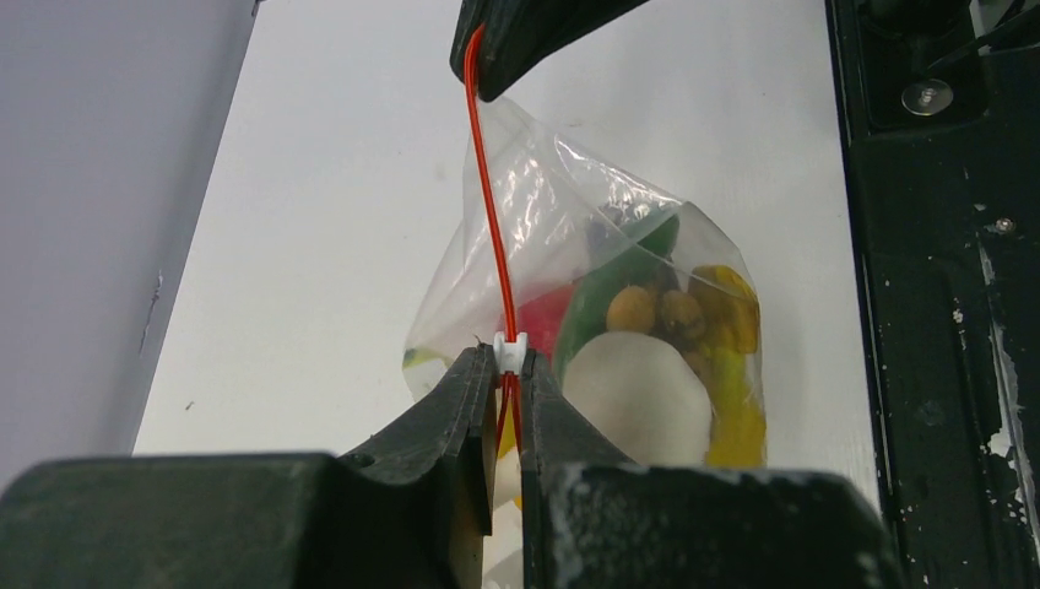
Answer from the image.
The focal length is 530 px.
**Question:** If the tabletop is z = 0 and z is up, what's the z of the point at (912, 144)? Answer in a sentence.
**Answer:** The point at (912, 144) is 0.0 cm above the tabletop.

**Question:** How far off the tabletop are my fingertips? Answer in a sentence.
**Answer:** The fingertips are 26.6 cm off the tabletop.

